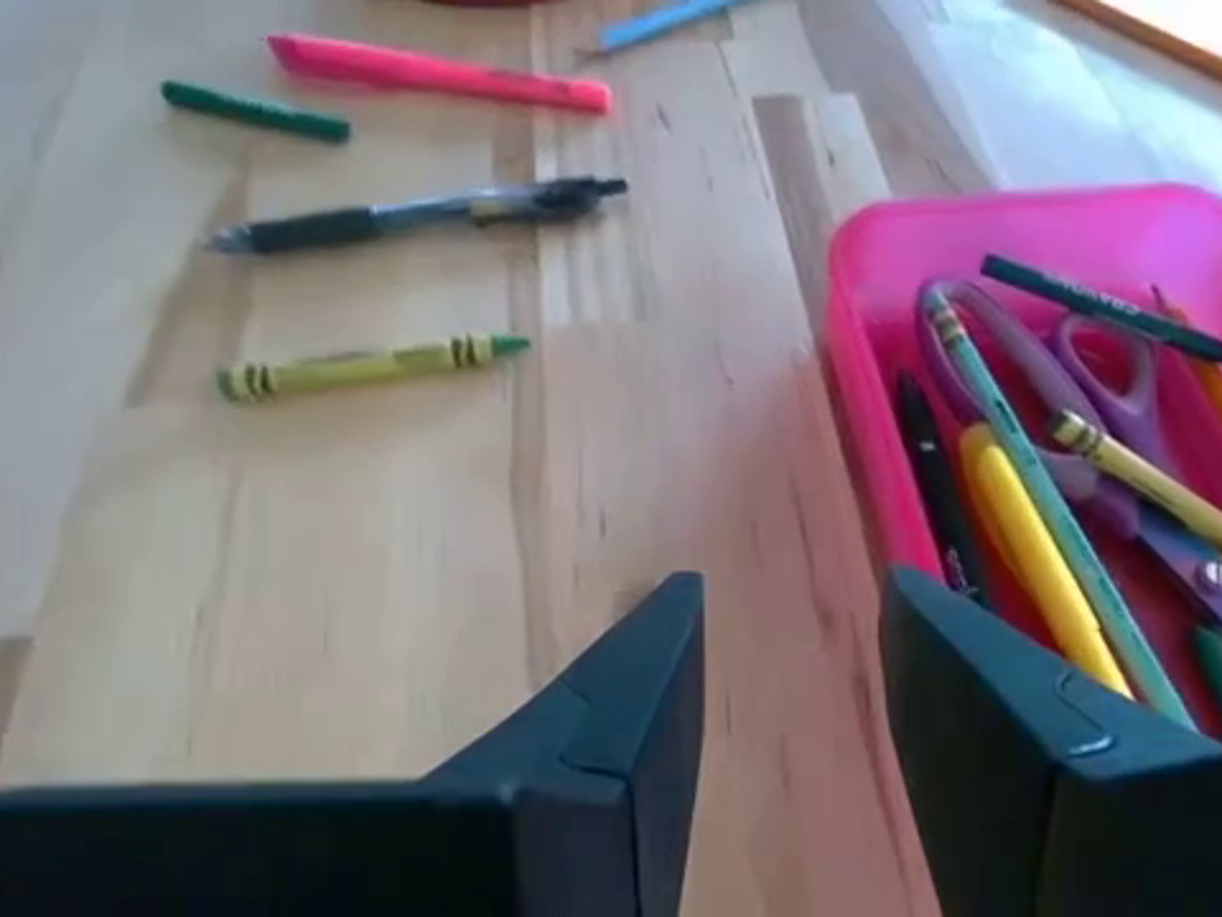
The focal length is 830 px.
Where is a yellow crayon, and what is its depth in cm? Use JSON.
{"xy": [365, 365], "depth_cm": 24.8}
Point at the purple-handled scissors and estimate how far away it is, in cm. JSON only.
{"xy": [1111, 383], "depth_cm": 26.2}
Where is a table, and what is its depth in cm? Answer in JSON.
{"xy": [795, 625], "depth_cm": 22.0}
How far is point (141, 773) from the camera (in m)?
0.19
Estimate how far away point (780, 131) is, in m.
0.32
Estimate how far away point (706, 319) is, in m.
0.27
